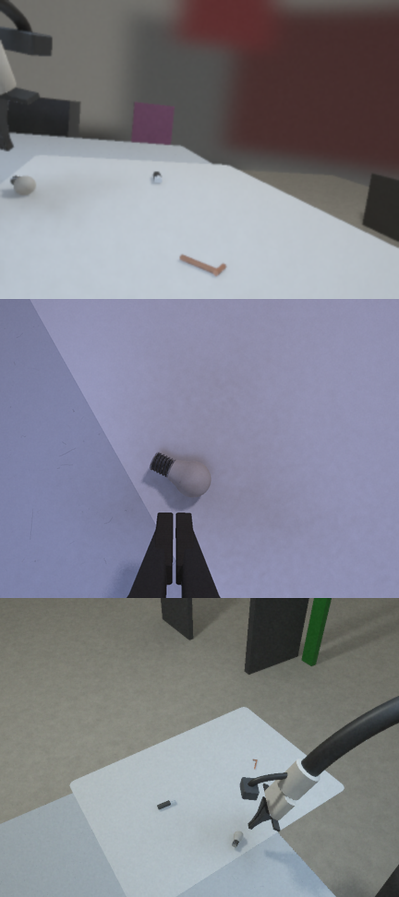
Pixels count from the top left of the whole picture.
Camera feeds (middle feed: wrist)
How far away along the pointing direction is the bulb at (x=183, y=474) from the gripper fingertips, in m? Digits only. 0.044
